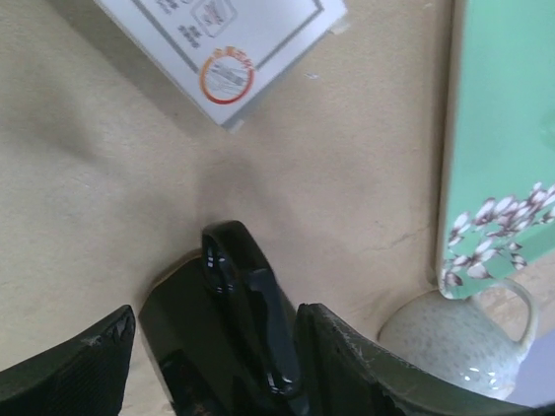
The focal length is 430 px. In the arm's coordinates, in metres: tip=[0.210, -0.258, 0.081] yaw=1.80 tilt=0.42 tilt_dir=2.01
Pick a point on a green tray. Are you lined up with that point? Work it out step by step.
Green tray: at (543, 174)
Spot straight below the gripper: (168, 200)
Gap right in the picture ~ 0.264 m
Gap up in the picture ~ -0.047 m (measured in the arm's xy plane; from this camera angle, the point appears above the landing spot)
Picture right, in the arm's axes = (cos(yaw), sin(yaw)) = (cos(1.80), sin(1.80)) = (-0.227, 0.974)
Picture up, in the arm's axes = (-sin(yaw), cos(yaw)) = (-0.974, -0.227)
Move = gap right * picture right + gap up * picture up = 0.264 * (-0.227, 0.974) + (-0.047) * (-0.974, -0.227) = (-0.014, 0.268) m
New position = tip + move = (0.210, -0.258) + (-0.014, 0.268) = (0.196, 0.010) m
Distance to move = sqrt((-0.014)**2 + 0.268**2) = 0.268 m
Lined up (within 0.02 m)? 0.268 >= 0.02, so no
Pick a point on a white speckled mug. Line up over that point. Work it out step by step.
White speckled mug: at (442, 334)
Spot straight below the gripper: (168, 200)
Gap right in the picture ~ 0.184 m
Gap up in the picture ~ -0.152 m
Picture right, in the arm's axes = (cos(yaw), sin(yaw)) = (cos(1.80), sin(1.80)) = (-0.227, 0.974)
Picture up, in the arm's axes = (-sin(yaw), cos(yaw)) = (-0.974, -0.227)
Move = gap right * picture right + gap up * picture up = 0.184 * (-0.227, 0.974) + (-0.152) * (-0.974, -0.227) = (0.106, 0.214) m
New position = tip + move = (0.210, -0.258) + (0.106, 0.214) = (0.316, -0.044) m
Distance to move = sqrt(0.106**2 + 0.214**2) = 0.239 m
Lined up before the move (within 0.02 m)? 0.239 >= 0.02, so no
